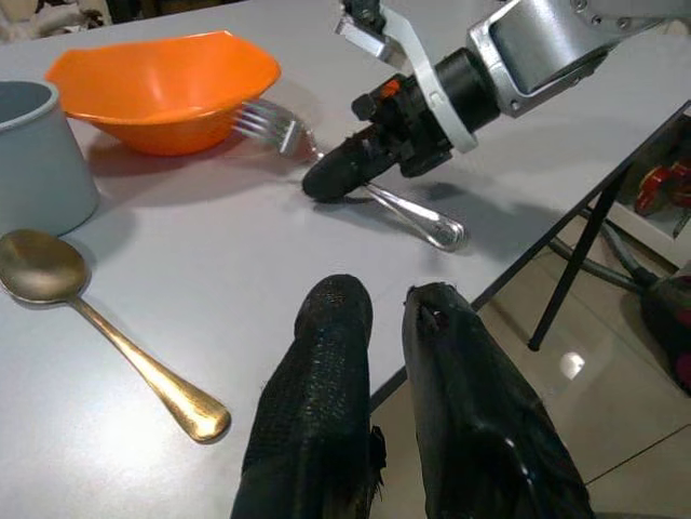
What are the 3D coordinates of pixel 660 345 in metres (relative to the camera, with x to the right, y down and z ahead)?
(0.720, 0.191, 1.005)

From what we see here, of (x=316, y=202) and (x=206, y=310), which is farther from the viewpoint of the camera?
(x=316, y=202)

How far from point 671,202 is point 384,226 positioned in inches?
49.32

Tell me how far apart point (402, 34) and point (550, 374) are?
88.6 cm

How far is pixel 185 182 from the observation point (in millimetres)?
336

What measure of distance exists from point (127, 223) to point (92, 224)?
23mm

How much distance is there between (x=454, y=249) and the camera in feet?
0.938

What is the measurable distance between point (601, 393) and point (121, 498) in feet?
3.226

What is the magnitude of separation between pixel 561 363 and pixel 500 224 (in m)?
0.789

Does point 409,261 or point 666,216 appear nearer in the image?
point 409,261

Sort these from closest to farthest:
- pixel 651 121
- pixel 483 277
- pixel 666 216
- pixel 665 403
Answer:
pixel 483 277 → pixel 651 121 → pixel 665 403 → pixel 666 216

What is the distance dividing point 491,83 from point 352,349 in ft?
0.706

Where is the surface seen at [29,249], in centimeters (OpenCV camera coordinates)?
(-18.2, -0.8, 24.9)

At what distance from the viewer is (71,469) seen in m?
0.182

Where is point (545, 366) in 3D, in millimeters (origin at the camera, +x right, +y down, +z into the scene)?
(431, 226, 955)

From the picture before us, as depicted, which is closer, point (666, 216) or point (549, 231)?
point (549, 231)

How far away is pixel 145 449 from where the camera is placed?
0.189 metres

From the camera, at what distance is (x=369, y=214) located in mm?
310

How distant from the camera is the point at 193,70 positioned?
0.398 meters

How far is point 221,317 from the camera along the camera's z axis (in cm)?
24.3

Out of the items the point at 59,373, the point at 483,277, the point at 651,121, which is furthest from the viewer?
the point at 651,121

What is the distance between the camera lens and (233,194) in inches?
12.83

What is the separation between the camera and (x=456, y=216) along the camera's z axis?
0.311m
